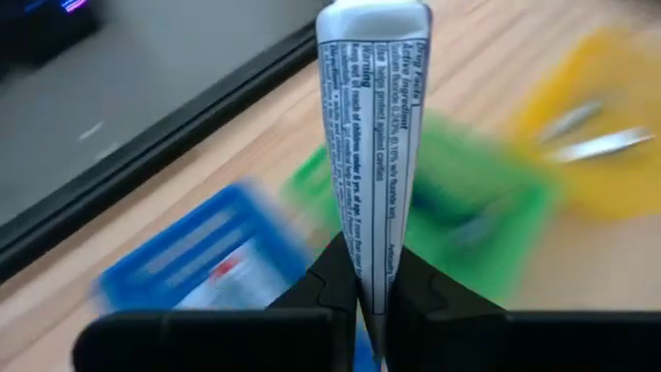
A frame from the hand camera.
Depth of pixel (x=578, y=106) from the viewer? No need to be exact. Approx. 12in
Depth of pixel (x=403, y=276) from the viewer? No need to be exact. Approx. 3in
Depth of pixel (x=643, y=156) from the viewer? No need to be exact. Approx. 11in
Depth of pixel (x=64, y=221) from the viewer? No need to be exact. Approx. 11in
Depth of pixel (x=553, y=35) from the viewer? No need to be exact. Approx. 15in
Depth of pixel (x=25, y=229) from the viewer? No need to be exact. Approx. 11in
